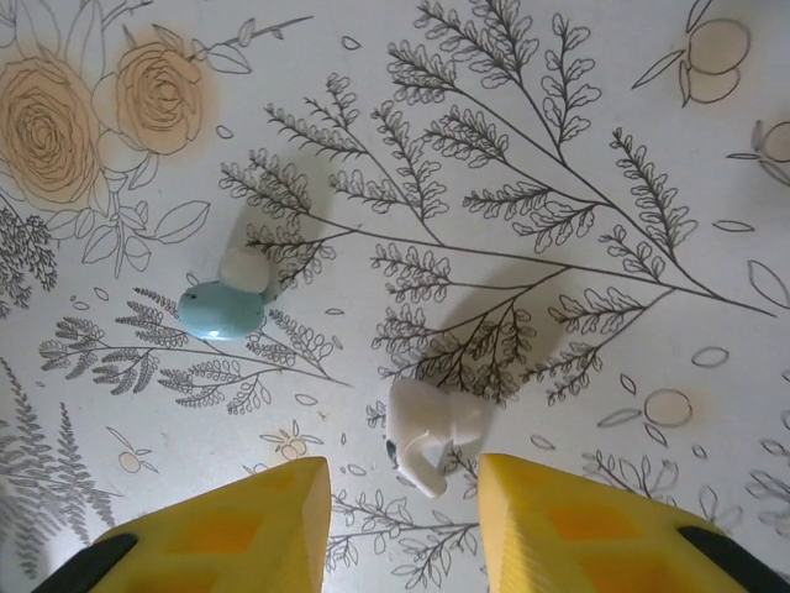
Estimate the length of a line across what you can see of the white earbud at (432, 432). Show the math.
Physical size ≈ 2.5 cm
Edge pixels: (417, 488), (444, 391)
Size in pixels = √((444 − 417)² + (488 − 391)²) = 101 px
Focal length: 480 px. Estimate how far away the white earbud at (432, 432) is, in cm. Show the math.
Distance = focal length × physical size ÷ size in pixels = 480 × 2.5 ÷ 101 = 11.9 cm
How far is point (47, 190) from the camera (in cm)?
13.8
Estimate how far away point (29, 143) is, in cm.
13.6
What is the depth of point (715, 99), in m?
0.085
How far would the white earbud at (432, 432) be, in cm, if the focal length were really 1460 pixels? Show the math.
Distance = focal length × physical size ÷ size in pixels = 1460 × 2.5 ÷ 101 = 36.1 cm
